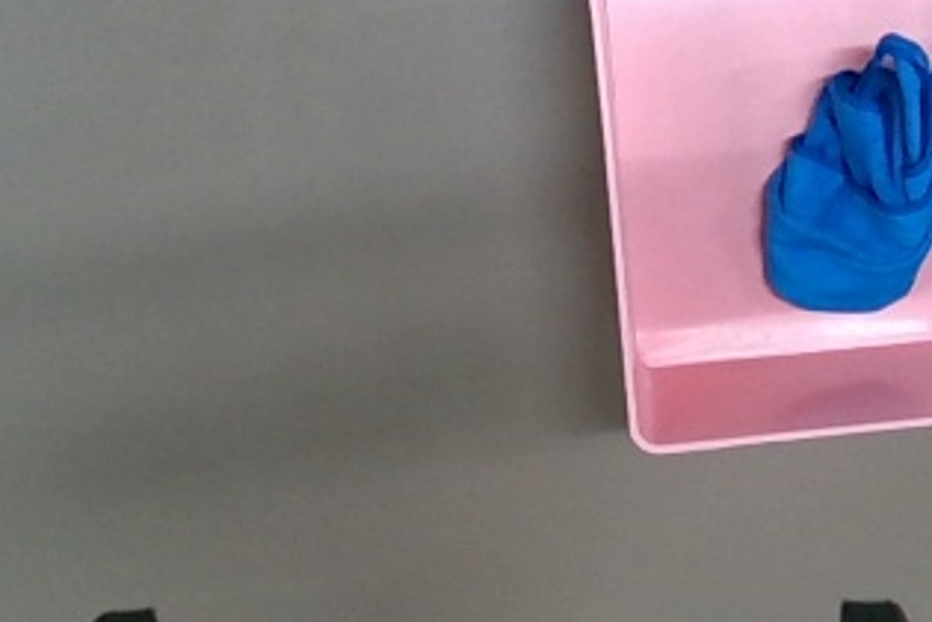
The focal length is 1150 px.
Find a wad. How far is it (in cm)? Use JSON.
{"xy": [859, 202], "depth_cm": 60.2}
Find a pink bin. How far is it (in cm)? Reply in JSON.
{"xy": [649, 202], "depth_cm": 62.7}
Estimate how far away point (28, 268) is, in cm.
62.9
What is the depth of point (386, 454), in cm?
65.0
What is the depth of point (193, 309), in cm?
63.4
